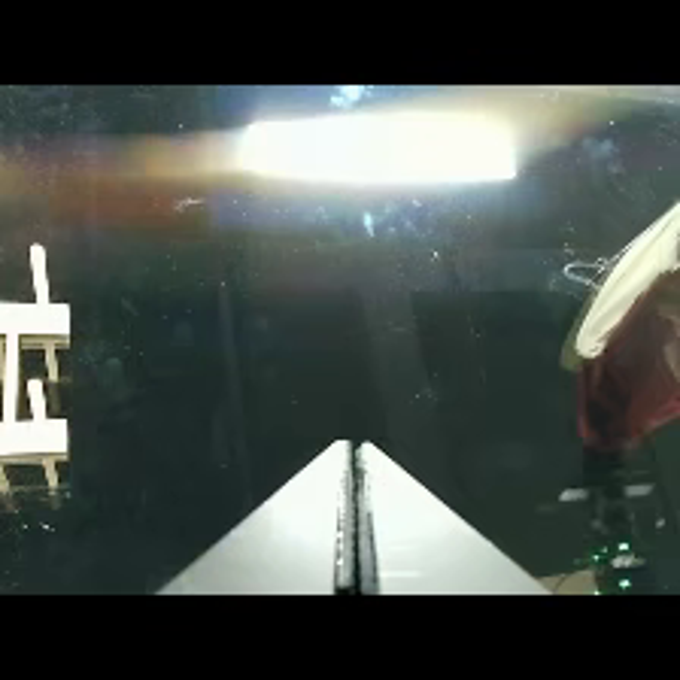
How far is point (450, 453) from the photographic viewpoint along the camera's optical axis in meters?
0.620

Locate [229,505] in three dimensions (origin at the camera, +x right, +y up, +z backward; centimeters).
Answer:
(-6.5, -11.4, -54.2)

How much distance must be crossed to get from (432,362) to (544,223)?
0.818 feet

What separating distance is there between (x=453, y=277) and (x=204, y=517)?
0.345 m

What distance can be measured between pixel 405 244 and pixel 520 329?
0.460 feet

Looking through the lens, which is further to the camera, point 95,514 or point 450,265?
point 450,265

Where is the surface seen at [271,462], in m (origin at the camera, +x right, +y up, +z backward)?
(-0.035, -0.087, -0.569)

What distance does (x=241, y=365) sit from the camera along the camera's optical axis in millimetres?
602

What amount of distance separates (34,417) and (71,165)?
24.6 cm

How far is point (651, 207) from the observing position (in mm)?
864

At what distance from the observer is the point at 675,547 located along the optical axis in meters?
0.640

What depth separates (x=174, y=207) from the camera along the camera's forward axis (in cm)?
65.8

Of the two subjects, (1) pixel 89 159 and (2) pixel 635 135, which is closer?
(1) pixel 89 159

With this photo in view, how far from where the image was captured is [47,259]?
59.6 centimetres

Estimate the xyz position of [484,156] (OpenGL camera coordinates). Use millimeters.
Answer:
(188, 220, -819)

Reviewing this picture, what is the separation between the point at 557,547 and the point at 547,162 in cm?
46.0

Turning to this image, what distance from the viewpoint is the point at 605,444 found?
675mm

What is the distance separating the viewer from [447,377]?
65.8cm

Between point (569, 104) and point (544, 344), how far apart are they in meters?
0.378

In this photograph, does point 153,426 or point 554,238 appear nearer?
point 153,426

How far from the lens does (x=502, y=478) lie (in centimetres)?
62.4
